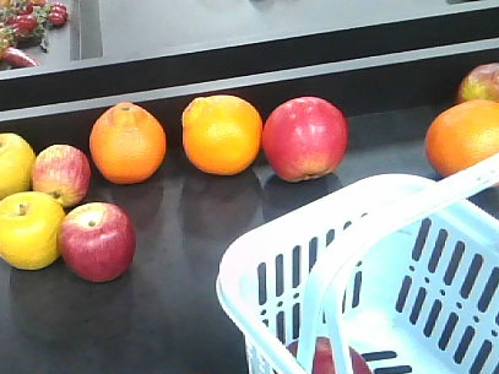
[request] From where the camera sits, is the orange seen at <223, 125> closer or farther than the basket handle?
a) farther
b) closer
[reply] a
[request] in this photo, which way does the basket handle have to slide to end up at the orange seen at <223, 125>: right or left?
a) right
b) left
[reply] b
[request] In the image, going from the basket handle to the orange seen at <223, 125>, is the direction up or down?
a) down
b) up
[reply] b
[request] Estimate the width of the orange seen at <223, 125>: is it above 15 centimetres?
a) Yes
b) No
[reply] b
